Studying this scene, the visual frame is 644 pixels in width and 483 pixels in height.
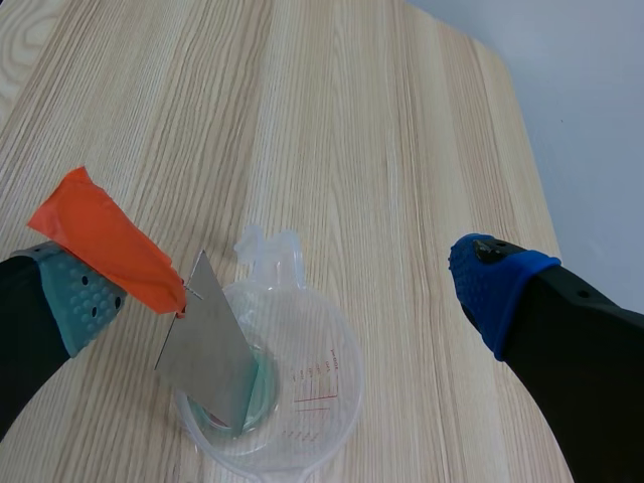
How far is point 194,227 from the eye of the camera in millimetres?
290

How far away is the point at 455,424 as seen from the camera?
1.037ft

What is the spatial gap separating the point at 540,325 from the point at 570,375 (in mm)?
11

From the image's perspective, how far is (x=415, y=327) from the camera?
0.339 meters

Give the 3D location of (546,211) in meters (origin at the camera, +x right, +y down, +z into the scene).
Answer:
(0.281, -0.035, 0.503)

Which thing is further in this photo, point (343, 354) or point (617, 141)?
point (617, 141)

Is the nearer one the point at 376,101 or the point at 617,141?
the point at 376,101

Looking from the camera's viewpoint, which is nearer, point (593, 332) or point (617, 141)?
point (593, 332)

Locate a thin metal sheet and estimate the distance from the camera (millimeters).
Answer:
(207,348), 161 millimeters

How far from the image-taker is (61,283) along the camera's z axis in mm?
86

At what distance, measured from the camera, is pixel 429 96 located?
1.620 ft

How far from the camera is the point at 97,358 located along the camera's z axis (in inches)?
9.02

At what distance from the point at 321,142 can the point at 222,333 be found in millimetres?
247

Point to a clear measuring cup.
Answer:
(302, 424)

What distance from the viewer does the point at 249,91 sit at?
0.367 meters

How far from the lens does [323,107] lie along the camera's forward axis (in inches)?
15.85

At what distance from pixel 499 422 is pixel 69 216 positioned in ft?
1.190

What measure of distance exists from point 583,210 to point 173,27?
0.703 metres

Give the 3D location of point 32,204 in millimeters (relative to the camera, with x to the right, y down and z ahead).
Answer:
(-189, -22, 249)
